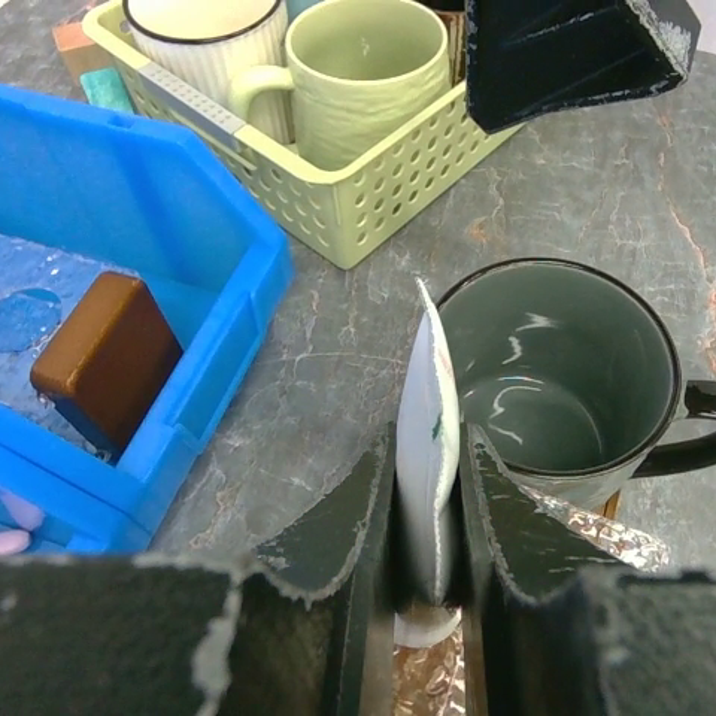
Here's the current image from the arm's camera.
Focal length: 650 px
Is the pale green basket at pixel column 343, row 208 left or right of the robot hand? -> left
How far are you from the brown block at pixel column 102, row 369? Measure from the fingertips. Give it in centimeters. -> 18.0 centimeters
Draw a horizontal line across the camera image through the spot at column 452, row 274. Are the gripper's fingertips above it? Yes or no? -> no
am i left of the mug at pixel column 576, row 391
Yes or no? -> yes
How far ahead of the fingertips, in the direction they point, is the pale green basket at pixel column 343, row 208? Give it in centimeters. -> 19.1 centimeters
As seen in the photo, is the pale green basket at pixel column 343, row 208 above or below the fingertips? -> above
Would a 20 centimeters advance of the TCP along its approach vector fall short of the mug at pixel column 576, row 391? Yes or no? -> no
